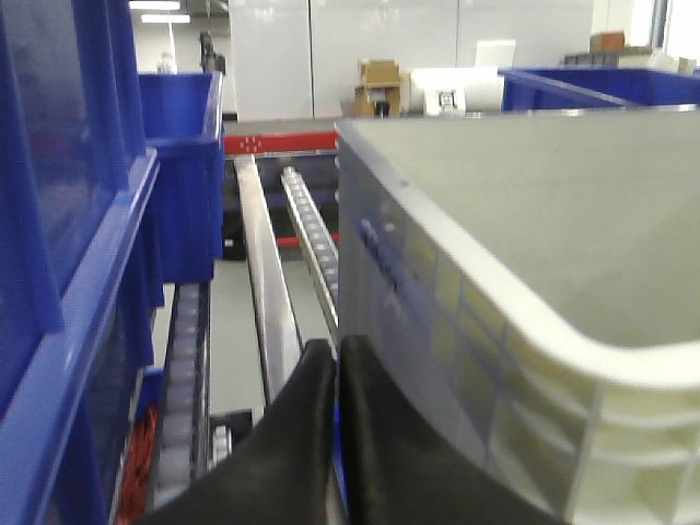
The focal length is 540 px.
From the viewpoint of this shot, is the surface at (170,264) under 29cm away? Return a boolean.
false

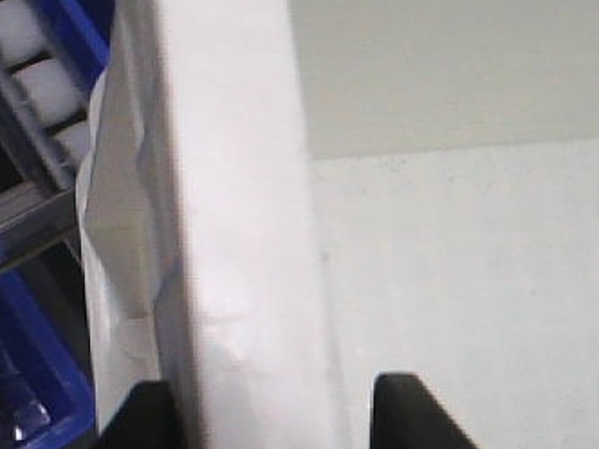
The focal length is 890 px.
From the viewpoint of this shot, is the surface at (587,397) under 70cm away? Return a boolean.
true

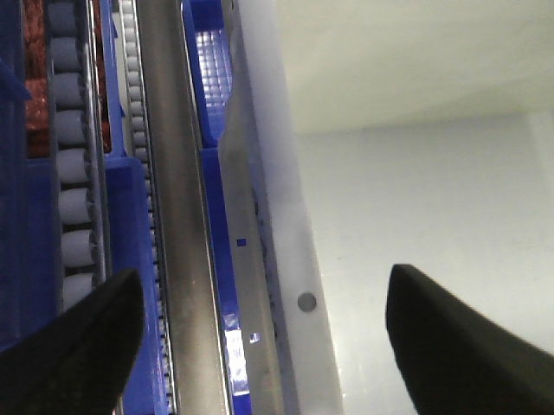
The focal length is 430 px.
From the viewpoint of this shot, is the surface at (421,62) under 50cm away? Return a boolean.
true

